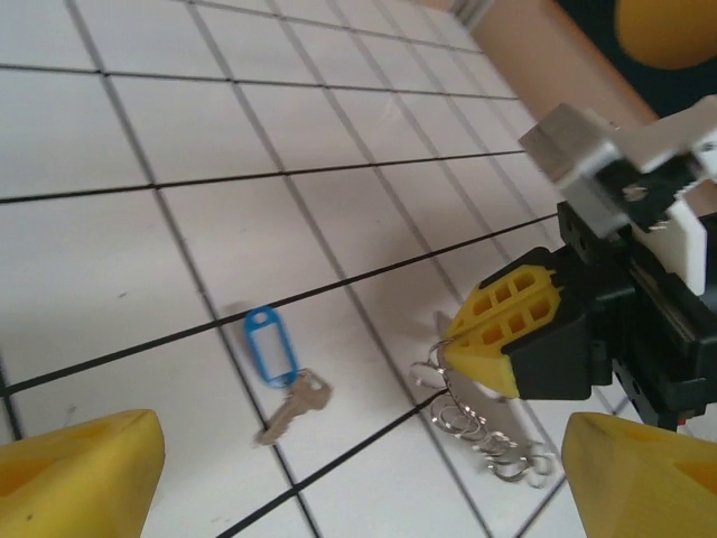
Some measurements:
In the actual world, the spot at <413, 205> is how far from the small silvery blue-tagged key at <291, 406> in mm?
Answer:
about 228mm
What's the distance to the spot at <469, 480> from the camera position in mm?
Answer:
about 287mm
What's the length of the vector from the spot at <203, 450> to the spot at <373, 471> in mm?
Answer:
about 98mm
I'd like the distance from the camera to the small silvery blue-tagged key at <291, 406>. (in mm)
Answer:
about 250mm
